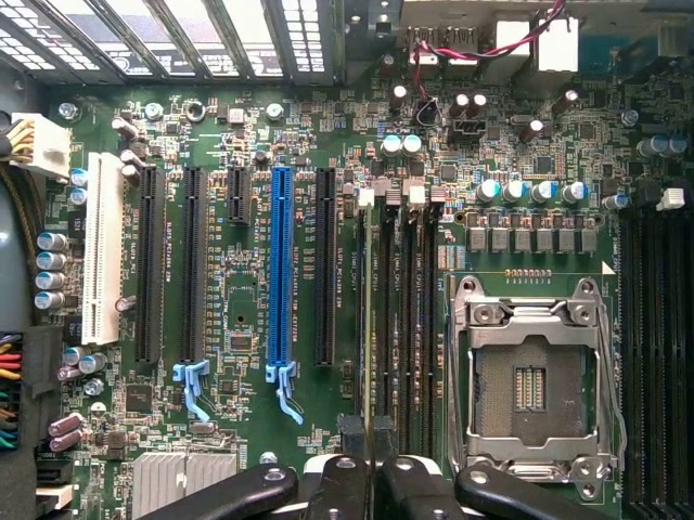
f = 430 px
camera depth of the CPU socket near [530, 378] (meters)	0.198
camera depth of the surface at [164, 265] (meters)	0.203
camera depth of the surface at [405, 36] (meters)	0.193
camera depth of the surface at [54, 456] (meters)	0.199
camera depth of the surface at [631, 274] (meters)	0.200
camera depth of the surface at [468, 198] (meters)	0.204
